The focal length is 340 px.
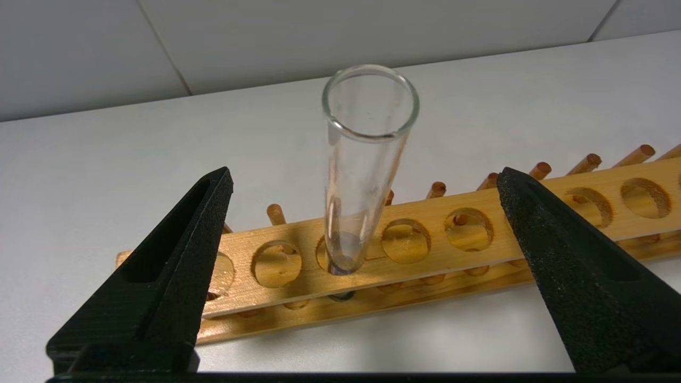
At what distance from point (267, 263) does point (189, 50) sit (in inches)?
8.63

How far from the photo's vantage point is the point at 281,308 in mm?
215

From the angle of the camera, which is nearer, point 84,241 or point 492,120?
point 84,241

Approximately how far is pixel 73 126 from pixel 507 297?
0.388 meters

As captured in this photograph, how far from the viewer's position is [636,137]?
0.286 metres

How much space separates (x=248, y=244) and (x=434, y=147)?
189mm

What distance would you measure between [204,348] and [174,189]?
0.126 meters

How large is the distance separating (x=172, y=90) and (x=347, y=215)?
29.8cm

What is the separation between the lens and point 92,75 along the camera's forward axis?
296 mm

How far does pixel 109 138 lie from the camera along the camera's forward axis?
30.4cm

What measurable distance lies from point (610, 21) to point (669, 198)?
252mm

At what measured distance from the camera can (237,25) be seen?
276 mm

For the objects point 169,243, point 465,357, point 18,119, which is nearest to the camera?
point 169,243

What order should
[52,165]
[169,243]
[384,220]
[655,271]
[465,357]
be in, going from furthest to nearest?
[52,165] → [655,271] → [465,357] → [384,220] → [169,243]

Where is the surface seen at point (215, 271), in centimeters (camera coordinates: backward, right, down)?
(-15.5, -5.5, 3.7)

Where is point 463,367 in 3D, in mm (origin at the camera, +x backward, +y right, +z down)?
(-207, 77, 109)

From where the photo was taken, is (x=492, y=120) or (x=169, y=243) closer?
(x=169, y=243)

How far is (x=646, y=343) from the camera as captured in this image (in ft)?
0.204

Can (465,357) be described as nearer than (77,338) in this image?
No

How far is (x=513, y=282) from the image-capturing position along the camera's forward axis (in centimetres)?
21.8

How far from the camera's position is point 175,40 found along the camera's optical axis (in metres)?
0.279

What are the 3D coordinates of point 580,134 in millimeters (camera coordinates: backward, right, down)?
(-289, 207, -46)

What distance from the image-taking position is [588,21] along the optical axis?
320 millimetres
